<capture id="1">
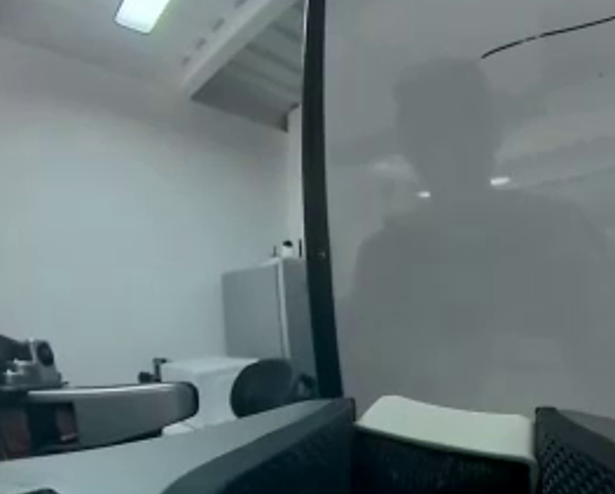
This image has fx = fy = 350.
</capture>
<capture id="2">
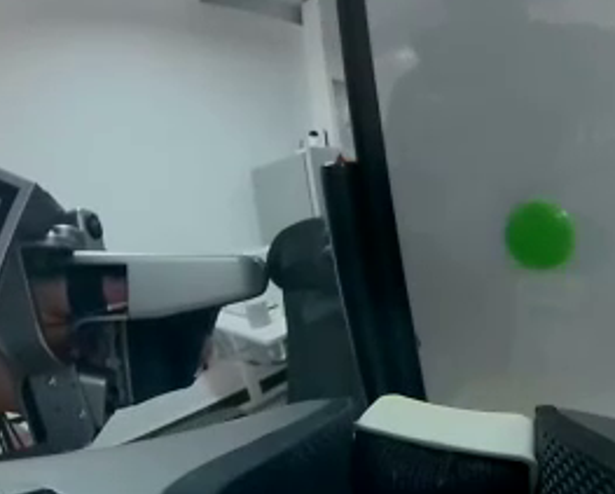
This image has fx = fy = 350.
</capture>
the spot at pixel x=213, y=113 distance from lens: 256.3cm.
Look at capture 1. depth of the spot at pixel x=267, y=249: 301.4cm.
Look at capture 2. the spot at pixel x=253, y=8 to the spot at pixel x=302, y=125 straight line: 105.5cm.
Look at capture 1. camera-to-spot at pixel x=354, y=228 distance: 22.9cm.
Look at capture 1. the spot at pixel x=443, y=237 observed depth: 18.2cm.
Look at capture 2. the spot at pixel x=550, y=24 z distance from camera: 10.8cm.
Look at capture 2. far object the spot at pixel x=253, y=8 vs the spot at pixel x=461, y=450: The spot at pixel x=253, y=8.
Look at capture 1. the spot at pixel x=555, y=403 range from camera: 13.1cm.
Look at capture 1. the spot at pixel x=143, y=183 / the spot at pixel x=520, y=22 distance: 267.9cm.
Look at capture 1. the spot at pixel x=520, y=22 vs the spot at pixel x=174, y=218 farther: The spot at pixel x=174, y=218.
